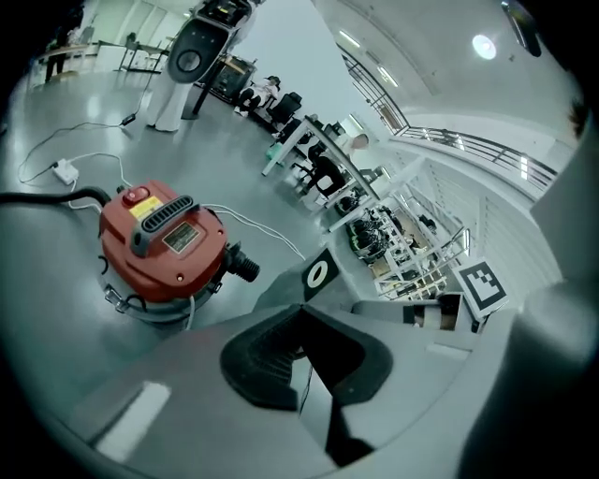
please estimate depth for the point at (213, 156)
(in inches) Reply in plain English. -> The distance from the camera to the point at (213, 156) is 41.8in.
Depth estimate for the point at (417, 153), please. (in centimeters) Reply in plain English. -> The distance from the camera to the point at (417, 153) is 275.7cm.
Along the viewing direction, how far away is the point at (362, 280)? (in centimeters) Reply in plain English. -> The point at (362, 280) has a depth from the camera of 179.8cm.
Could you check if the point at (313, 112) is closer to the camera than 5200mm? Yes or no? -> Yes.
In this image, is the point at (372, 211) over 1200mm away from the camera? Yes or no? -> Yes.
